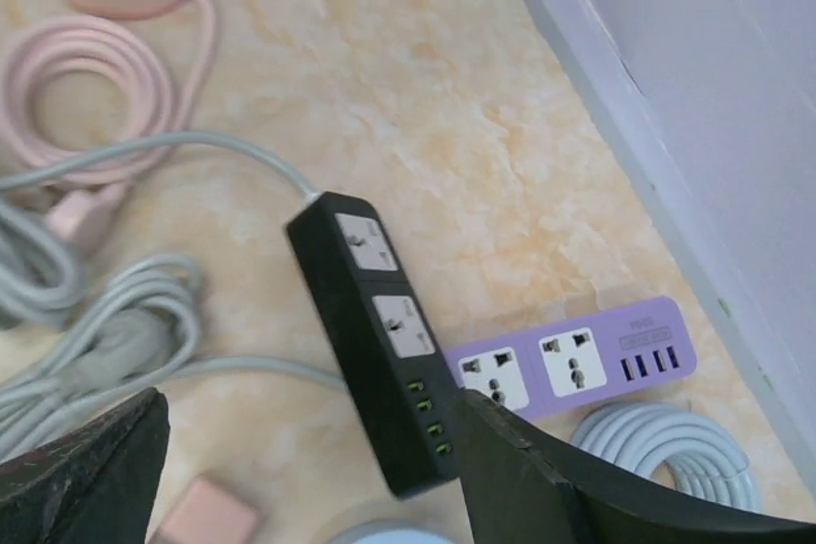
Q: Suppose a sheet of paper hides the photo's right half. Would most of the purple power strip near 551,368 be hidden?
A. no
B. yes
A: B
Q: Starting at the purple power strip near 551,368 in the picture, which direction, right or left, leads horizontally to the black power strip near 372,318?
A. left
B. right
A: A
